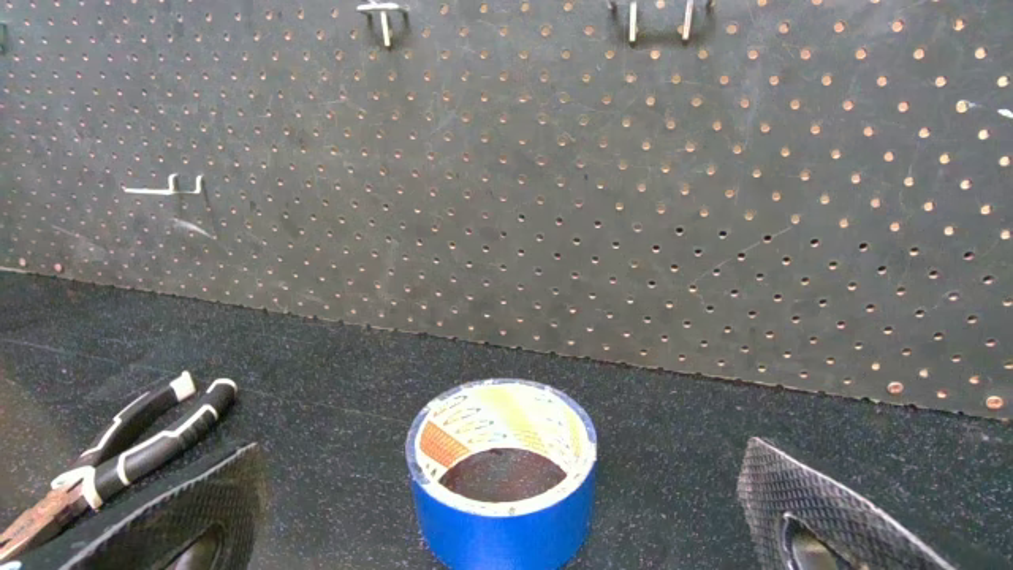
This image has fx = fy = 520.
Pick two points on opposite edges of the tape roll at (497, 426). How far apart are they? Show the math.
True size ≈ 8.4 cm
Edge pixels: (410, 474), (594, 474)
Apparent size = 594 - 410 = 184 px
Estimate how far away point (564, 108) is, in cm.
32.2
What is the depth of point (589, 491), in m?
0.248
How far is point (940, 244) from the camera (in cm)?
29.1
